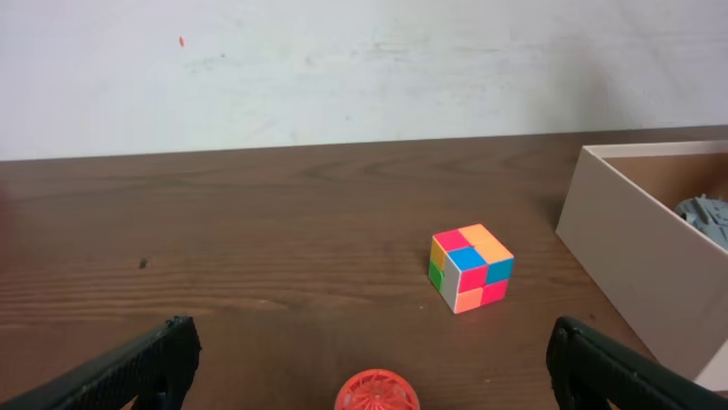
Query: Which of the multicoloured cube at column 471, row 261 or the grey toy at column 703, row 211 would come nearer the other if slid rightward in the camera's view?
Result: the multicoloured cube
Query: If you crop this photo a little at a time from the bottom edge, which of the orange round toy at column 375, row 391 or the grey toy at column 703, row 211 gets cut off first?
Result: the orange round toy
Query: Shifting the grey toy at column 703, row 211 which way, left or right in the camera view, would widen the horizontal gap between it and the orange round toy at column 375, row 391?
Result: right
